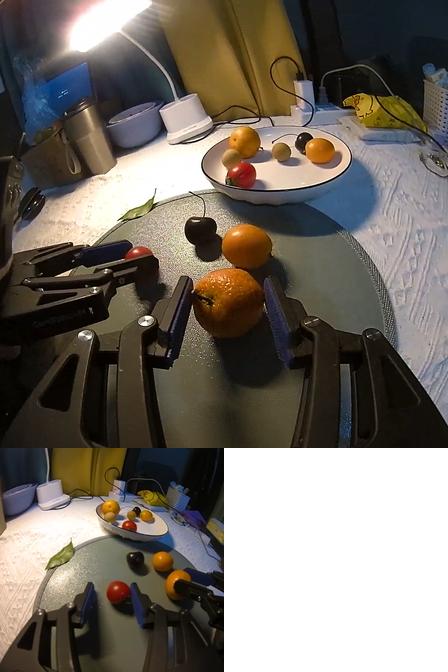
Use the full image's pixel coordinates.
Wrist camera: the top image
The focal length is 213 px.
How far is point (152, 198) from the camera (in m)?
0.265
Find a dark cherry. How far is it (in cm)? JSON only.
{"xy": [200, 229], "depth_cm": 17.9}
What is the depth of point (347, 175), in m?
0.223
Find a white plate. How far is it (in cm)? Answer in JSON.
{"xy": [300, 196], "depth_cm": 17.7}
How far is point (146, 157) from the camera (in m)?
0.389
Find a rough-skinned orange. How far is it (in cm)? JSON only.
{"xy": [228, 303], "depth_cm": 10.7}
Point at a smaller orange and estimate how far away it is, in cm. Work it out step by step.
Pixel: (247, 245)
Endpoints: (222, 239), (271, 253)
Apparent size = √((271 - 222)² + (253 - 239)²) = 51 px
Physical size ≈ 3.7 cm
Depth = focal length × physical size / apparent size = 213 × 3.7 / 51 = 15.5 cm
